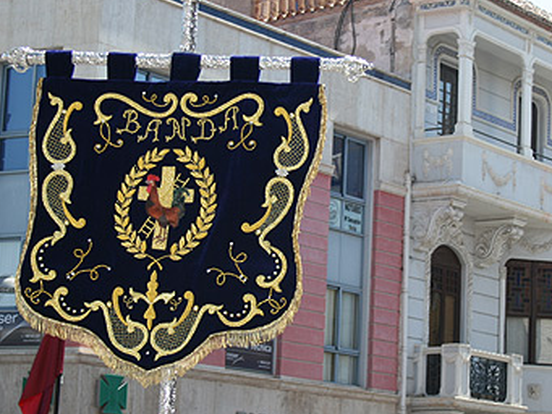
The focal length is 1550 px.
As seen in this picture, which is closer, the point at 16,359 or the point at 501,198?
the point at 16,359

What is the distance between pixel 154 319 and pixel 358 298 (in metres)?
17.2

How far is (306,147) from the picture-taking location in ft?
30.6

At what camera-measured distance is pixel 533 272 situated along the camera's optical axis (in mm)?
28632

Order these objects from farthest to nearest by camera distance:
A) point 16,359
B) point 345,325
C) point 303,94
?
point 345,325 → point 16,359 → point 303,94

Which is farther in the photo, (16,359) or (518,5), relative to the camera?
(518,5)

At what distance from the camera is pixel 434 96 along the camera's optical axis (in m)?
27.5

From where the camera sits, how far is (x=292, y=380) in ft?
80.0

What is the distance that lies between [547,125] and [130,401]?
1202cm

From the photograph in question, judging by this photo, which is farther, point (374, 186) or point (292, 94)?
point (374, 186)

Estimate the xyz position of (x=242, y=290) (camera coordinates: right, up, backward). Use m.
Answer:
(-0.20, -0.48, -9.04)

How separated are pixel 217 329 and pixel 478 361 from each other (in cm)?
1820

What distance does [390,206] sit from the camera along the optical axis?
26.4 metres

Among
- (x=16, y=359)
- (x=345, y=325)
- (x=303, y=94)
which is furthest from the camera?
(x=345, y=325)

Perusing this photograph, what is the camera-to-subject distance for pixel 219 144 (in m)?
9.33

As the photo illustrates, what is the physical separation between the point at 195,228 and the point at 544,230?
20040mm

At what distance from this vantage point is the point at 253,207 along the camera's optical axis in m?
9.23

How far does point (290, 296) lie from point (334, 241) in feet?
54.5

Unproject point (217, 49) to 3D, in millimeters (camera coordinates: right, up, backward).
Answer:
(-888, 2408, -23709)

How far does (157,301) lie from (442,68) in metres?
19.3

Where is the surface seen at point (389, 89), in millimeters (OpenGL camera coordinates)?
(1943, 2015, -26527)

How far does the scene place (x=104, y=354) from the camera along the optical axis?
908 cm

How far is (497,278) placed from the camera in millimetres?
28406
